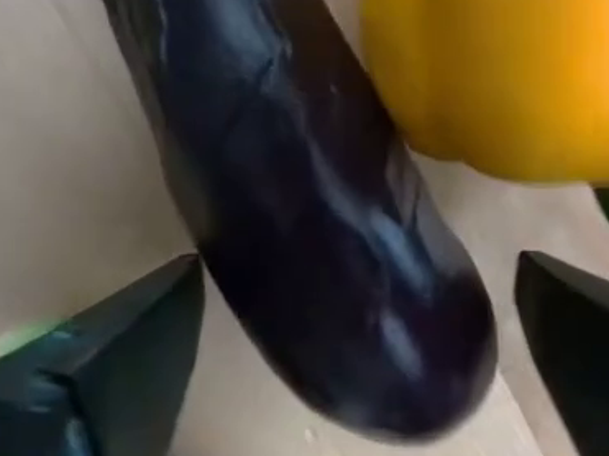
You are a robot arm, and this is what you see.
To keep a tool well away from the long dark purple eggplant at (288, 177), on which side of the yellow pepper at (583, 30) should it wait, left or right in the image? right
In which direction, leftward or rightward from the camera, would a sideways sweep of the yellow pepper at (583, 30) bring it into contact with the long dark purple eggplant at (288, 177)? leftward
Were the photo printed and hung upside down on a wall, which of the long dark purple eggplant at (288, 177) or the yellow pepper at (583, 30) would be seen nearer the ceiling? the long dark purple eggplant
